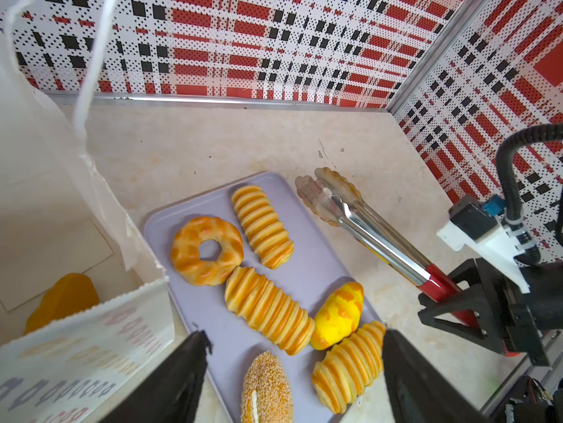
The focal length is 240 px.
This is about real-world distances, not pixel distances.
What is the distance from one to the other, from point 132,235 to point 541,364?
0.34 metres

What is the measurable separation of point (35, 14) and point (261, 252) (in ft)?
1.59

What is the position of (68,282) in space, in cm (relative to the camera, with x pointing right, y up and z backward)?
(-24.1, -7.5, -28.5)

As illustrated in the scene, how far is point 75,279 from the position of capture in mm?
294

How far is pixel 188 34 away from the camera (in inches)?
18.73

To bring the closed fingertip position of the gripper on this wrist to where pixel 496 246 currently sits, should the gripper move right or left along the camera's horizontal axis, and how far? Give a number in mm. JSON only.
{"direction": "right", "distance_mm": 204}

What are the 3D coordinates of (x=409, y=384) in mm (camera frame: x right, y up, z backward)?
(40, -50, -72)

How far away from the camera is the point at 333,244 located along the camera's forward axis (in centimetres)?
47.2

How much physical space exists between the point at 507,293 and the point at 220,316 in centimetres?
34.2

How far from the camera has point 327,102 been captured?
73.4cm

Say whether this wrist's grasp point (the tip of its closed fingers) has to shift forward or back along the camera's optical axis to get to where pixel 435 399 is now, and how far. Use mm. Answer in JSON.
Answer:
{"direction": "back", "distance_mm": 34}

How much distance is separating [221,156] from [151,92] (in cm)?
23.0

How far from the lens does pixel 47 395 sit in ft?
0.45

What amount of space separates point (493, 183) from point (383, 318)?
514 mm

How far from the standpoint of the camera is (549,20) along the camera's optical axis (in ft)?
1.58

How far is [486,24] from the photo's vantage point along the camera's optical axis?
57.8 centimetres

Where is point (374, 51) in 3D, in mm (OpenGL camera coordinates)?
(262, 416, -643)

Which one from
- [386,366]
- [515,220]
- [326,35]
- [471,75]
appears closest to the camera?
[386,366]

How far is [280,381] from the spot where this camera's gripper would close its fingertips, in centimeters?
24.6

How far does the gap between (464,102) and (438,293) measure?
2.114 feet

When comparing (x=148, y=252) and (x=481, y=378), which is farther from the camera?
(x=481, y=378)

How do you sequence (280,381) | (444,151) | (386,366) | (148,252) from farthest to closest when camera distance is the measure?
(444,151) > (280,381) > (148,252) > (386,366)

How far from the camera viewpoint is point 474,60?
61.4cm

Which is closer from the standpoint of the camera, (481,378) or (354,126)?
(481,378)

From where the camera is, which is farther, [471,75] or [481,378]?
[471,75]

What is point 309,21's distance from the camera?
0.53m

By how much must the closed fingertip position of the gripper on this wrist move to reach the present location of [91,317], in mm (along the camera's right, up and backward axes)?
(-80, 11, -5)
